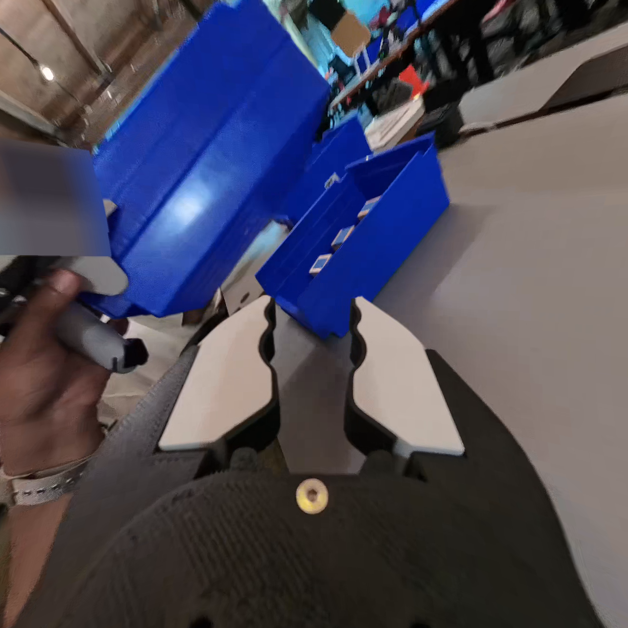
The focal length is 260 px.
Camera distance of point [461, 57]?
2.03 meters
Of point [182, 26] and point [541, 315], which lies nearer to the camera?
Point [541, 315]
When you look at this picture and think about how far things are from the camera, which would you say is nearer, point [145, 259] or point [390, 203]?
Point [145, 259]
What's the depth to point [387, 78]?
2.01 meters
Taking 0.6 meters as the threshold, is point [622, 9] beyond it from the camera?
Yes
